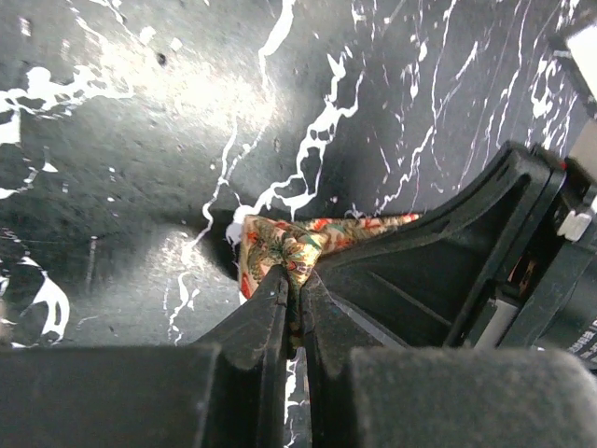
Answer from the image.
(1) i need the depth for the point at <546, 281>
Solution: 14.2 cm
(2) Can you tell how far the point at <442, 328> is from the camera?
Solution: 18.3 cm
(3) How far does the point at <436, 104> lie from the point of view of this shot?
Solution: 25.1 cm
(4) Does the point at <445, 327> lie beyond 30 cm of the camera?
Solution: No
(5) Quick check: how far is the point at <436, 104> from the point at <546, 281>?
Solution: 14.4 cm
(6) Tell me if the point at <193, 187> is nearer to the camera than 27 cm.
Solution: Yes
